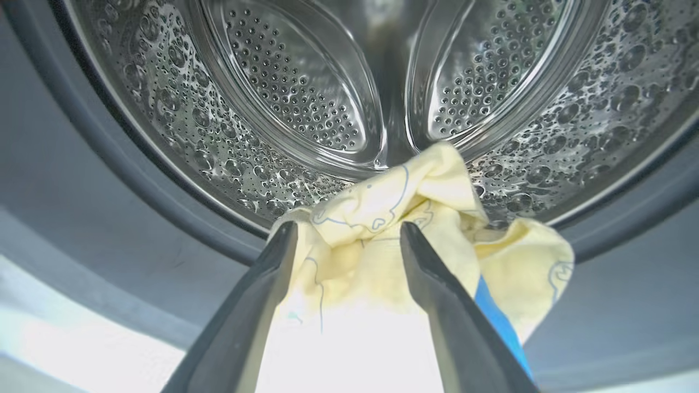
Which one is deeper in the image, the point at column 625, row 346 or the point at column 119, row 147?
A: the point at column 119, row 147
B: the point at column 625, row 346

A

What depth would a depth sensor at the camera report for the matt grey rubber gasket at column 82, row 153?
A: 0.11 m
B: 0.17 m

A

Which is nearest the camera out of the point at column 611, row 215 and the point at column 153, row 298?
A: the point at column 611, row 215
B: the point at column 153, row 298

B

